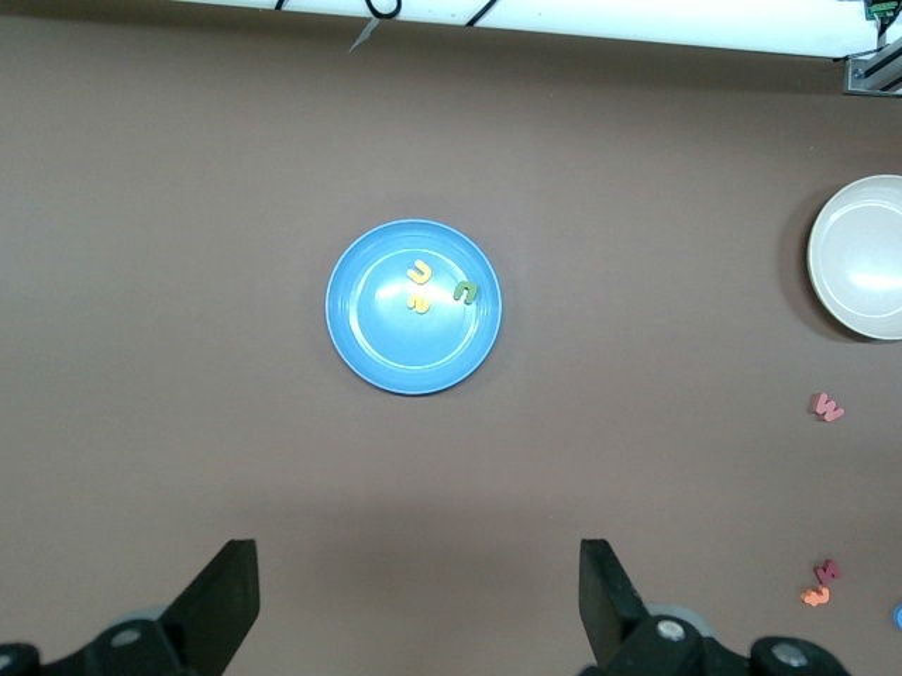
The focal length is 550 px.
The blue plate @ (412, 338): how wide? around 19.7 cm
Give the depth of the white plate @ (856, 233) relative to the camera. around 66.0 cm
